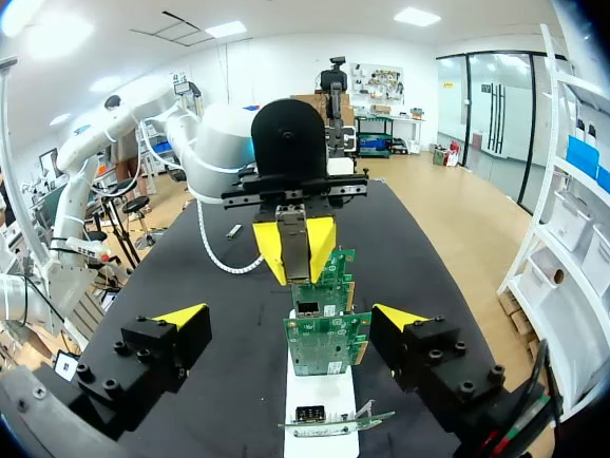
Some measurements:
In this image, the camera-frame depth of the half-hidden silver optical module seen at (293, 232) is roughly 122mm.
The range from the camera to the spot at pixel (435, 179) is 2710mm.
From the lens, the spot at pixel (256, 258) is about 441mm away.
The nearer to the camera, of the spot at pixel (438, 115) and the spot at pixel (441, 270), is the spot at pixel (441, 270).
